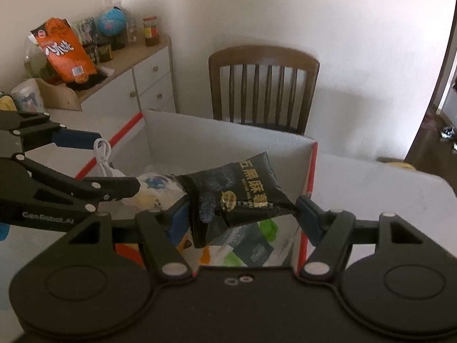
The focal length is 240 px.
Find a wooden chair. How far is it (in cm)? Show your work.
Pixel: (263, 87)
Endpoints: (208, 75), (313, 94)
Apparent span = √((313 - 208)² + (94 - 75)²) = 107 px
Physical span ≈ 44.8 cm
Depth = focal length × physical span / apparent span = 240 × 44.8 / 107 = 100.5 cm
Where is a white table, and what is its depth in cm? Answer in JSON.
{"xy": [381, 197], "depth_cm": 37.1}
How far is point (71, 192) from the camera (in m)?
0.13
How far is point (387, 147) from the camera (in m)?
1.14
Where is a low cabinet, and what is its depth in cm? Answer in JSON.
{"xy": [145, 84], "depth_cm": 91.6}
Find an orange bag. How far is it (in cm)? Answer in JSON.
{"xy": [64, 51], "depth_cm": 51.1}
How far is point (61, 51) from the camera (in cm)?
51.0
